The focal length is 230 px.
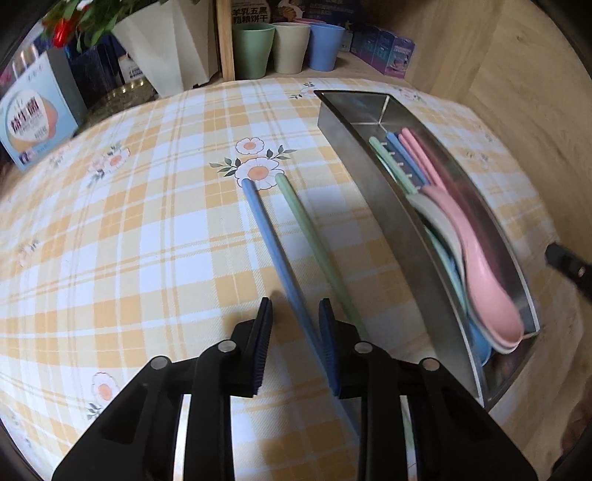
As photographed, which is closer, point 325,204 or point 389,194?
point 389,194

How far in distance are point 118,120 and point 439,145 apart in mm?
412

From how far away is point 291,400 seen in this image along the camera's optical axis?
0.347 feet

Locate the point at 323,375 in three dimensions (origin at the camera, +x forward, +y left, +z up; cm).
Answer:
(11.3, -1.6, -7.3)

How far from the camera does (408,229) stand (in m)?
0.12

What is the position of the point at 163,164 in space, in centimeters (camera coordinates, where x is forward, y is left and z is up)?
(17.9, 12.3, 7.7)

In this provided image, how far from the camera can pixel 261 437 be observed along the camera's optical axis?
0.09 meters

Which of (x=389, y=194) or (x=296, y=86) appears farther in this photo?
(x=296, y=86)

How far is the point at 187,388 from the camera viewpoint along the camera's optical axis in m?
0.06

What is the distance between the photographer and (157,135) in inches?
7.89

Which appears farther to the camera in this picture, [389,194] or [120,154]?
[120,154]

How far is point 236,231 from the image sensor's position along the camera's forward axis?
151 millimetres

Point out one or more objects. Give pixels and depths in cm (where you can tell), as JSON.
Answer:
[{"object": "blue chopstick", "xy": [272, 252], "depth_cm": 14.6}, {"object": "boxed product", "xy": [30, 122]}, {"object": "white flower pot", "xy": [167, 48]}, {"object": "checked tablecloth", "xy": [148, 241], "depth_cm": 14.3}, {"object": "long steel tray", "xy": [374, 192], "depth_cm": 15.1}, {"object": "wooden wall", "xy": [518, 93]}]

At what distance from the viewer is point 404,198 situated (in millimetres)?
123

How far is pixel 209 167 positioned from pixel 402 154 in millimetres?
186

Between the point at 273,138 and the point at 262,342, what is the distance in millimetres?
181

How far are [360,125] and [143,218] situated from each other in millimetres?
237

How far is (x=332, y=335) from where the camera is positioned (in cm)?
8.9
